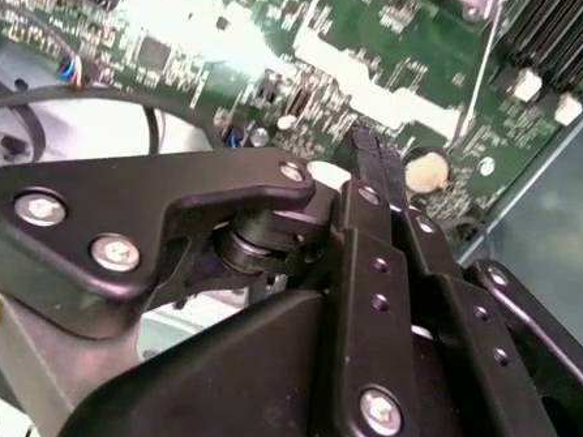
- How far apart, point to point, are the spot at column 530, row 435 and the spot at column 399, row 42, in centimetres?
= 16.1
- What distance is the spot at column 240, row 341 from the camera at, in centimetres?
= 7.3
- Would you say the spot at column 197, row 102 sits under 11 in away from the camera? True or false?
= true
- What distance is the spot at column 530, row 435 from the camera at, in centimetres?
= 6.9
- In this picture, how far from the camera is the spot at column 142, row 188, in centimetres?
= 8.7
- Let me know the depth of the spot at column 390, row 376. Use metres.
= 0.069
